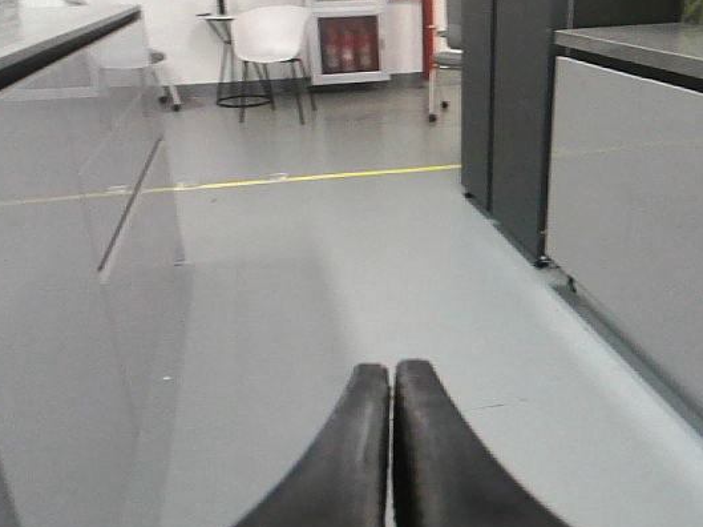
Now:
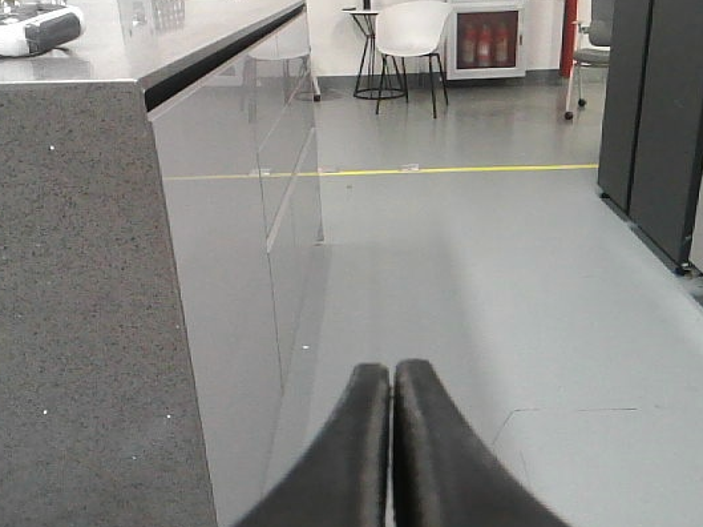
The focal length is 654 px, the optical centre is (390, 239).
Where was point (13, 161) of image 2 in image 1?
out of view
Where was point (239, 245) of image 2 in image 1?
[62, 281]
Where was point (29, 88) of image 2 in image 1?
out of view
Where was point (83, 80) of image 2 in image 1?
out of view
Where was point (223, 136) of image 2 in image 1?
[28, 160]
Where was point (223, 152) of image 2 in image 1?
[29, 178]
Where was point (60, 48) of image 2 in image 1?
out of view
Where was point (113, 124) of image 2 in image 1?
out of view
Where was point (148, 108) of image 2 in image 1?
out of view
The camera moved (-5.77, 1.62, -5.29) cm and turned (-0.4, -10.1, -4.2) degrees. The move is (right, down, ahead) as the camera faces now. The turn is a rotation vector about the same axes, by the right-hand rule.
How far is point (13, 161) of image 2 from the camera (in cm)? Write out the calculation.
In image 1: out of view, so can't triangulate
Depth by eye: about 69.7 cm
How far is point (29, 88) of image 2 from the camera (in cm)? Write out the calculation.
In image 1: out of view, so can't triangulate
Depth by eye: about 67.2 cm
